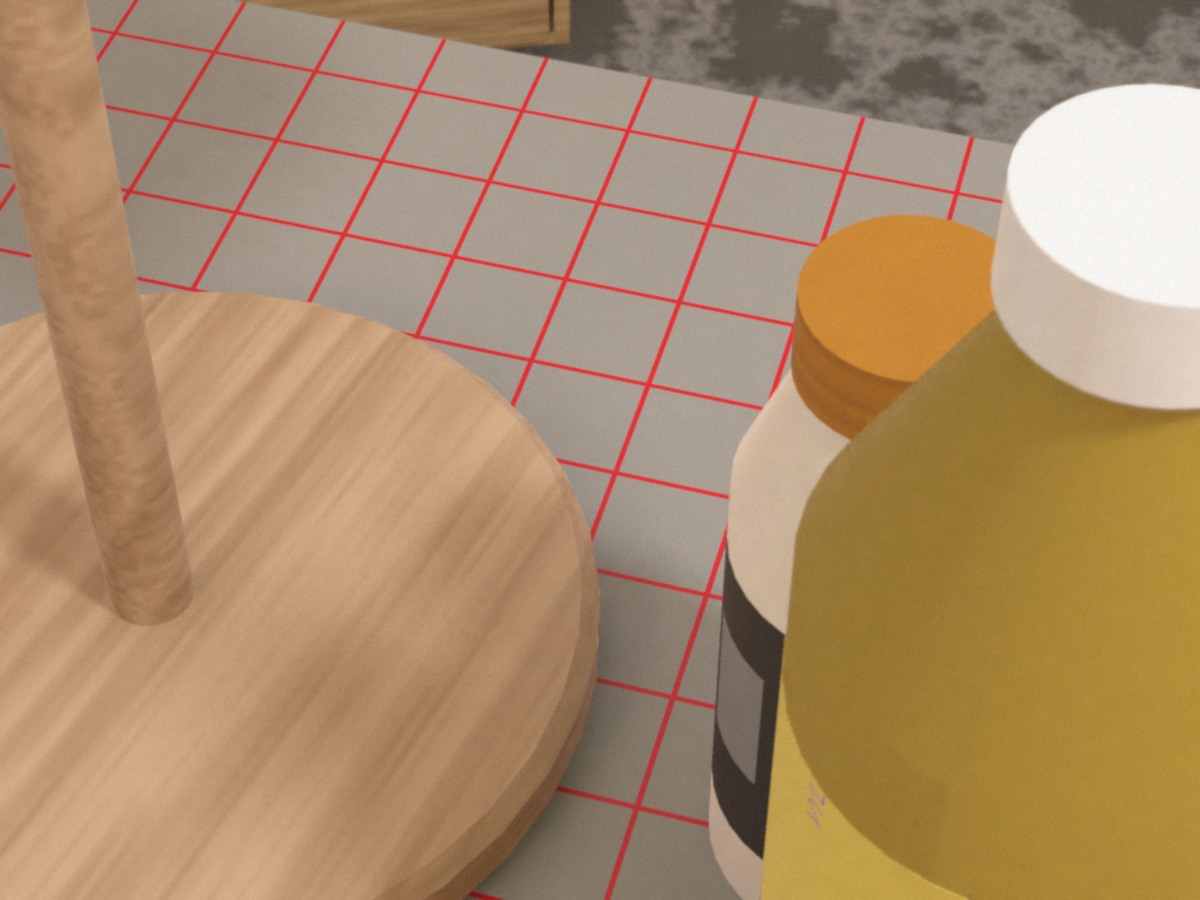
> How much farther from the viewer is pixel (132, 445) than pixel (1046, 665), in cm? Leave out the unit.
13.5
> Which is the far one, pixel (444, 610) or pixel (1128, 394)?
pixel (444, 610)
> depth check: pixel (329, 56) vs pixel (1023, 378), which is farther
pixel (329, 56)
> From the camera, how far is pixel (27, 737), in cm? Leave out the unit.
39.5
